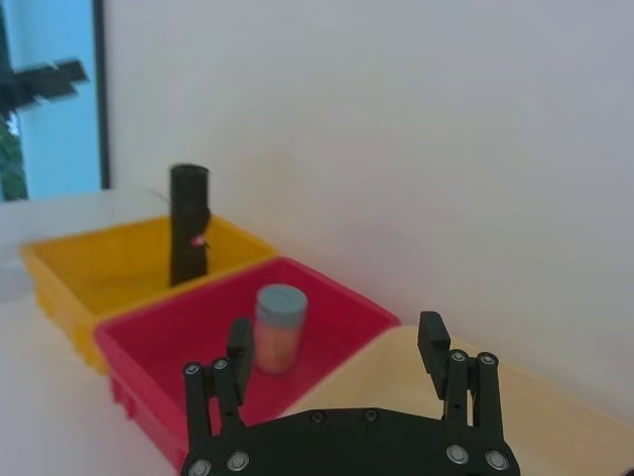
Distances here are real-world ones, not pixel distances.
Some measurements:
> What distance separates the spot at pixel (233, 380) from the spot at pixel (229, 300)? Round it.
~13 inches
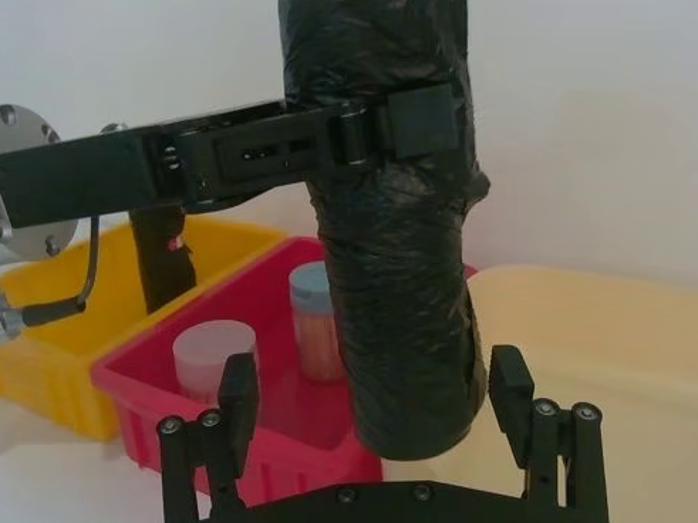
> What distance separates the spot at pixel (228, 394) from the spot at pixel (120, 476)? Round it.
~10 inches
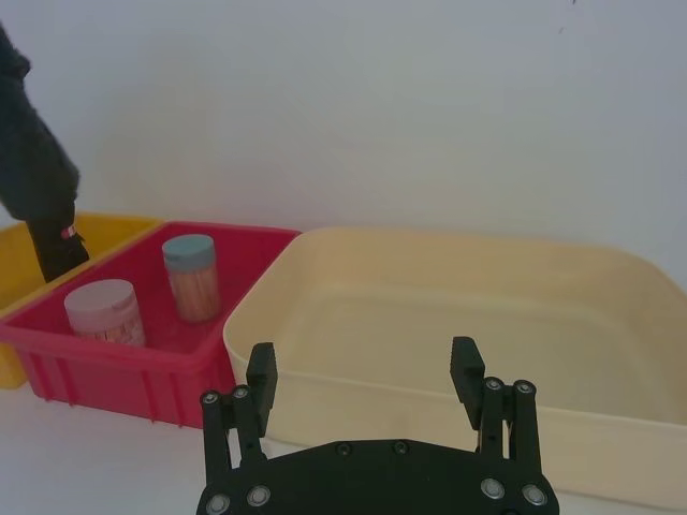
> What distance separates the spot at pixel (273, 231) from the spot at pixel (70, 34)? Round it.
~14 inches
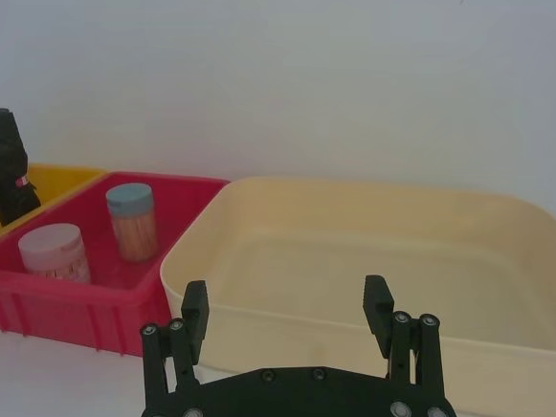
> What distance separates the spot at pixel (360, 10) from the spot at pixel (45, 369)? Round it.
~19 inches
